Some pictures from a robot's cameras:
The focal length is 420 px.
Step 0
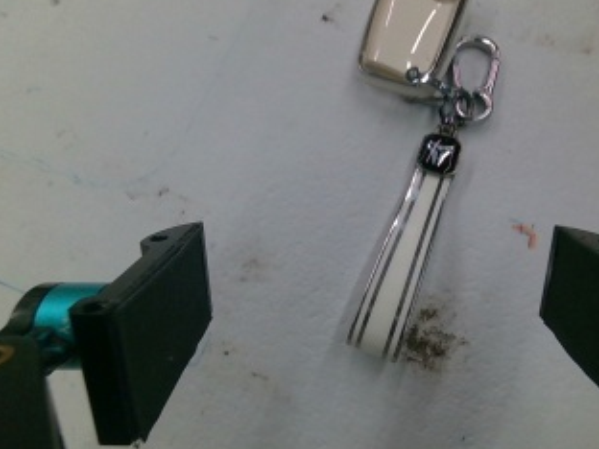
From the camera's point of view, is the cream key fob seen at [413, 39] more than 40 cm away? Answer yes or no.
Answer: No.
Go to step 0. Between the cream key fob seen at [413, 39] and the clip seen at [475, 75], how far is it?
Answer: Roughly 3.2 cm.
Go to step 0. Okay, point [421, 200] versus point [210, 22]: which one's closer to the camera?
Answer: Point [421, 200].
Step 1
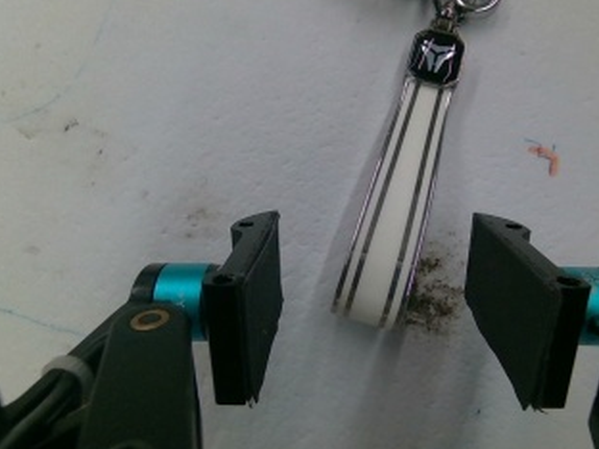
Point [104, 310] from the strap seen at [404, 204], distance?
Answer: Roughly 9.5 cm.
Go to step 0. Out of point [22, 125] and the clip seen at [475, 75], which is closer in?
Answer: The clip seen at [475, 75].
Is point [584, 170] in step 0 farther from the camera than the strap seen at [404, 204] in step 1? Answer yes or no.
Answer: Yes.
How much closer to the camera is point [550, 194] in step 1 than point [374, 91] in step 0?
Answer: 6.6 cm.
